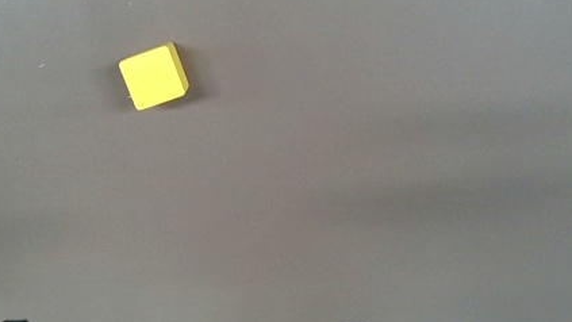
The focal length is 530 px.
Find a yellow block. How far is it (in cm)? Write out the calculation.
Location: (153, 73)
Endpoints: (128, 87), (181, 67)
Apparent span = sqrt((181 - 128)**2 + (87 - 67)**2) = 57 px
True span ~ 5.4 cm
Distance = focal length * true span / apparent span = 530 * 5.4 / 57 = 50.2 cm
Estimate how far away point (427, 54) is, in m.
0.524
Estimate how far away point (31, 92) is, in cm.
54.5
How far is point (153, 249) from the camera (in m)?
0.589
